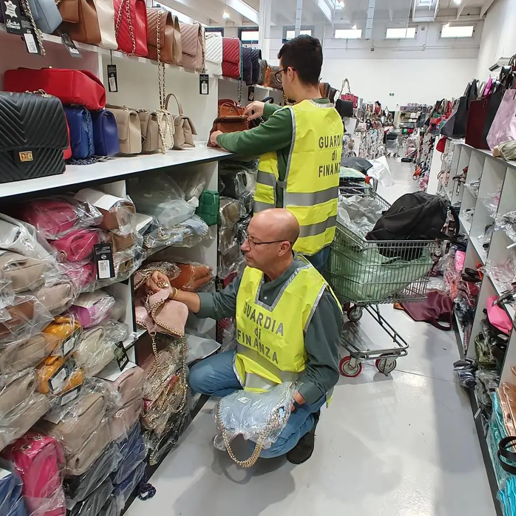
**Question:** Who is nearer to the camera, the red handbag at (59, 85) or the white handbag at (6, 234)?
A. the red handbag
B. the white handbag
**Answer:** B

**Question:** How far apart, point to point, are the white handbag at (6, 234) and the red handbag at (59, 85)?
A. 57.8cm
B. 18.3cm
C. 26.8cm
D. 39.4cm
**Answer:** A

